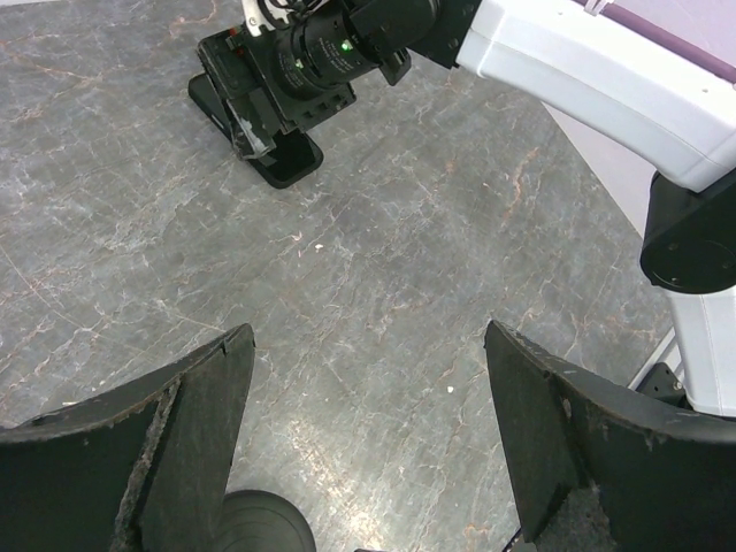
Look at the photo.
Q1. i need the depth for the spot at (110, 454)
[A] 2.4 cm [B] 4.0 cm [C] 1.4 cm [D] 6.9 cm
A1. [D] 6.9 cm

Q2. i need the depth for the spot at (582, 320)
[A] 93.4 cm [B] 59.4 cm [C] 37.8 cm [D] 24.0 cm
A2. [B] 59.4 cm

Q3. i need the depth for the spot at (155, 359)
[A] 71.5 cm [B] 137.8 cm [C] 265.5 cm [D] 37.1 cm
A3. [D] 37.1 cm

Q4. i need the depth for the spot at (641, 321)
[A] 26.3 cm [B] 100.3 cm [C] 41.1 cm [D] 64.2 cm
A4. [D] 64.2 cm

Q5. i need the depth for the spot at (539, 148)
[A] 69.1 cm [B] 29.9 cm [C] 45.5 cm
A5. [A] 69.1 cm

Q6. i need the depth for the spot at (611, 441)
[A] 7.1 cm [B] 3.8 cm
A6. [A] 7.1 cm

